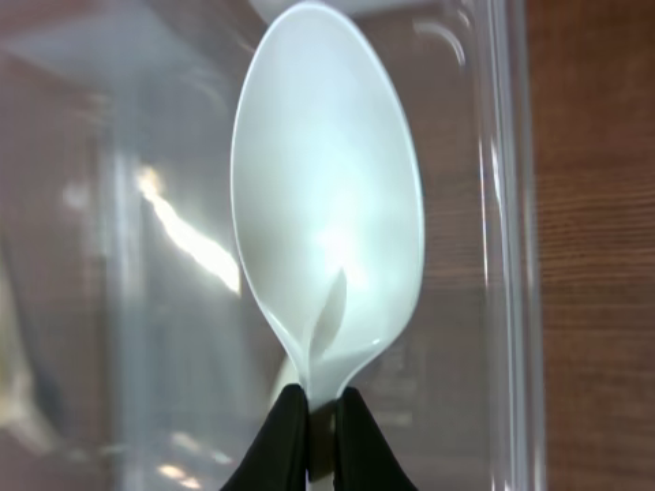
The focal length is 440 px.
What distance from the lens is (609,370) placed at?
19.2cm

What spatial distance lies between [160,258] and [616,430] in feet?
0.811

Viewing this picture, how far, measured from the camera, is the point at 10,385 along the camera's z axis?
30.6 centimetres

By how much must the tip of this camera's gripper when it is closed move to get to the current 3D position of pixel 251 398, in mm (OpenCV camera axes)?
(-41, 51, 151)

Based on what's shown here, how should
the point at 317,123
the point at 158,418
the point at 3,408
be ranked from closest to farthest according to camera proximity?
the point at 317,123, the point at 158,418, the point at 3,408

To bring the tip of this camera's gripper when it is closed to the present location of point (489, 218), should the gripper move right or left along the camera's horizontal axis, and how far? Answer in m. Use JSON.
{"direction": "right", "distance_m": 0.077}

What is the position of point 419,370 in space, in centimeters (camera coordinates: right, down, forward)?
(4.5, 6.1, 21.7)

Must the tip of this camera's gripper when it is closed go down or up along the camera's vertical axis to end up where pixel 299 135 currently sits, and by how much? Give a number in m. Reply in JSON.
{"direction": "up", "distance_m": 0.071}

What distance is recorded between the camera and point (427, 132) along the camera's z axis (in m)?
0.215

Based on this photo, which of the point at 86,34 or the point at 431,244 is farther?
the point at 86,34

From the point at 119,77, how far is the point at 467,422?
0.915 feet

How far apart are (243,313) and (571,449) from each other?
0.171 metres

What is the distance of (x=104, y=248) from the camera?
0.912 feet

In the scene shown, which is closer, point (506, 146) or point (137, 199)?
point (506, 146)

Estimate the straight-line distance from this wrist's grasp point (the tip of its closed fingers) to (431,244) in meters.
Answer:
0.135

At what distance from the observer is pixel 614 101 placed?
0.625 ft

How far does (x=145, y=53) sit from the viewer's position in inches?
10.44

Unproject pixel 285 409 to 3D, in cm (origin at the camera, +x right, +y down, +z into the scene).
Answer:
(-0.7, 2.9, 7.9)

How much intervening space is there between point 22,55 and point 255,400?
28.3 centimetres

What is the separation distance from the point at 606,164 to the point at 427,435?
5.85 inches

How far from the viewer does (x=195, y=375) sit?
0.257 m

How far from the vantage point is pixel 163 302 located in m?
0.264

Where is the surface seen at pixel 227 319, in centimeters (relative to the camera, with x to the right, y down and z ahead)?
(-5.7, 4.2, 25.0)

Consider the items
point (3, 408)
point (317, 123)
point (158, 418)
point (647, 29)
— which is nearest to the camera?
point (317, 123)

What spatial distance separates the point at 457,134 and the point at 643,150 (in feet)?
0.251

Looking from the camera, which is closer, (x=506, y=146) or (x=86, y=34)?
(x=506, y=146)

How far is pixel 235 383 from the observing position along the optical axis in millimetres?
249
